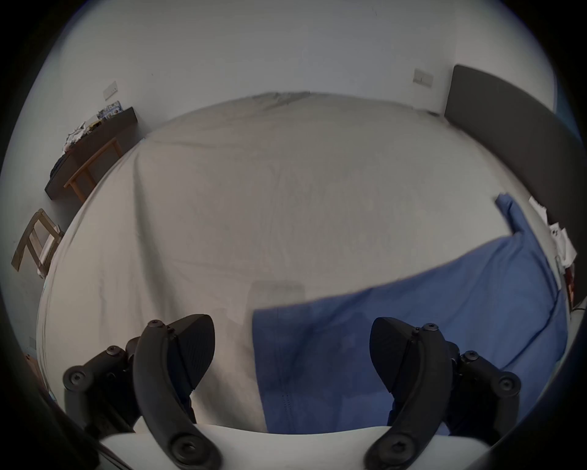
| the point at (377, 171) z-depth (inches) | 8.2 |
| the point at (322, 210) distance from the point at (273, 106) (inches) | 18.7 |
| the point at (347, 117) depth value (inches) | 13.5 |
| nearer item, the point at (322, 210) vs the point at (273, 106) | point at (322, 210) |
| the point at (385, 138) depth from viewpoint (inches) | 10.5 |
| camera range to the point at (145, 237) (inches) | 6.6 |
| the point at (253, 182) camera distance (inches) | 8.0 |
